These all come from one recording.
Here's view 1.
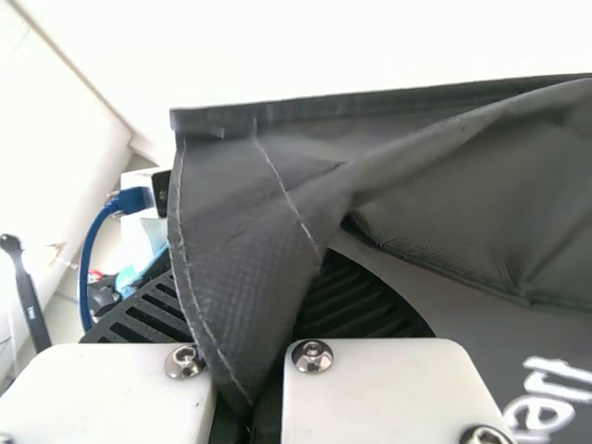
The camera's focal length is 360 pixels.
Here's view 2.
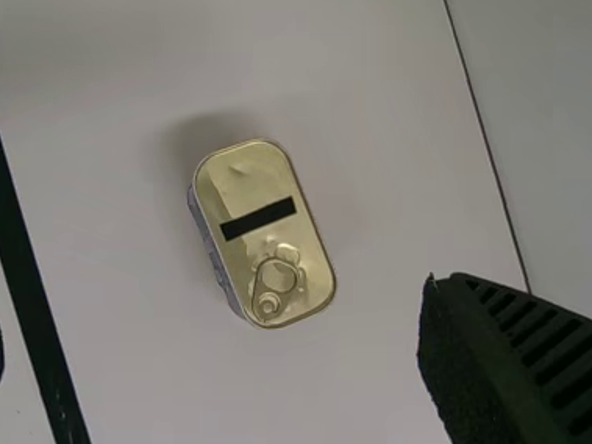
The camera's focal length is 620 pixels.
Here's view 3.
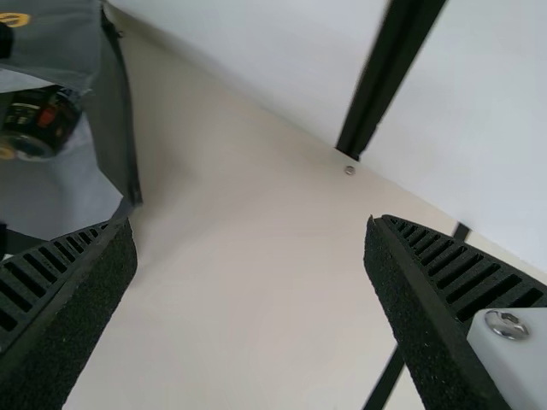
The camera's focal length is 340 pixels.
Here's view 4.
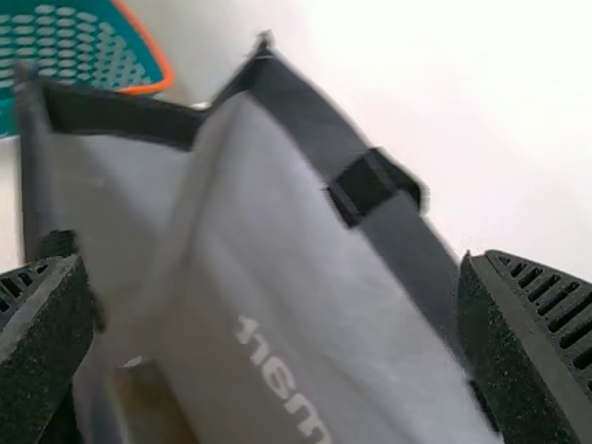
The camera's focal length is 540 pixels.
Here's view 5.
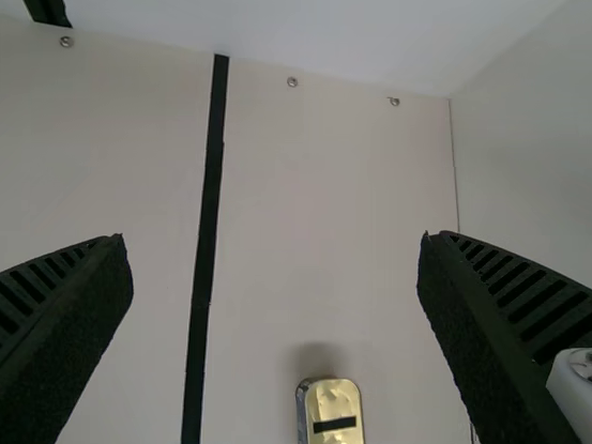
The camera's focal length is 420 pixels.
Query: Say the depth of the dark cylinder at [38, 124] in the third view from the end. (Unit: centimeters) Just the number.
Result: 42.5
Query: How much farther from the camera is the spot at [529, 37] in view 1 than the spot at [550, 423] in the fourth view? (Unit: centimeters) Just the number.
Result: 40.2
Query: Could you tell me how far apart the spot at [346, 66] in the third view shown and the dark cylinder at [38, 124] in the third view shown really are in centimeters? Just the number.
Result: 38.6
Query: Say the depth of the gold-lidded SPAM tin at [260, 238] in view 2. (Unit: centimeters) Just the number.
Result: 33.0
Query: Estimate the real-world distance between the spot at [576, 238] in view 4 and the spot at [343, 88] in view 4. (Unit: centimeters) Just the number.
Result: 34.7
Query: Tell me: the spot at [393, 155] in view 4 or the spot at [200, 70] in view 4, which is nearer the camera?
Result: spot at [393, 155] in view 4
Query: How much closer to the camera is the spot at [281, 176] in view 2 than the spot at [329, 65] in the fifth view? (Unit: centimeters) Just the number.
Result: 18.3
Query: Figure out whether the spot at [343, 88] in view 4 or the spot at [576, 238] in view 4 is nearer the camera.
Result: spot at [576, 238] in view 4
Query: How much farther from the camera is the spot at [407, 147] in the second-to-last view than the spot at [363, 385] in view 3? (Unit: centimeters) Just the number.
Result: 28.6
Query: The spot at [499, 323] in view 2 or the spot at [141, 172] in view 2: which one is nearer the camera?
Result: spot at [499, 323] in view 2
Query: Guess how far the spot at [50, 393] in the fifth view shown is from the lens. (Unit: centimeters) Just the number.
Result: 7.7
